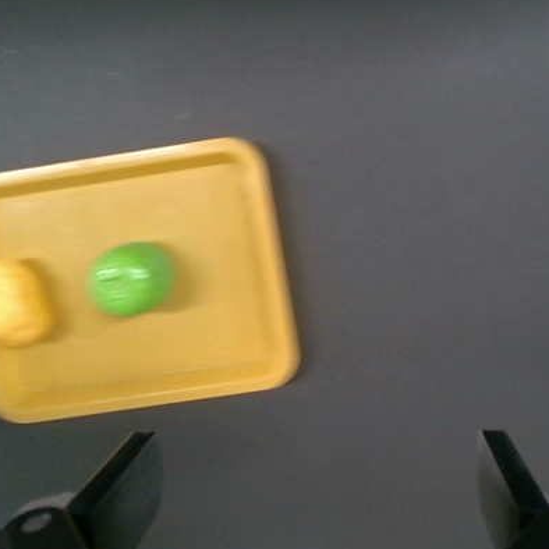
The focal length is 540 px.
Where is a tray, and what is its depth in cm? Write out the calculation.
Location: (216, 201)
Edge pixels: (98, 158), (137, 407)
Size in pixels = sqrt((137 - 98)^2 + (407 - 158)^2) = 252 px
Actual size: about 26.3 cm
Depth = focal length * actual size / size in pixels = 540 * 26.3 / 252 = 56.4 cm
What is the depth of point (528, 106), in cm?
55.4
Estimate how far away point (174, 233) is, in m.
0.57
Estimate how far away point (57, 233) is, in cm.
56.5
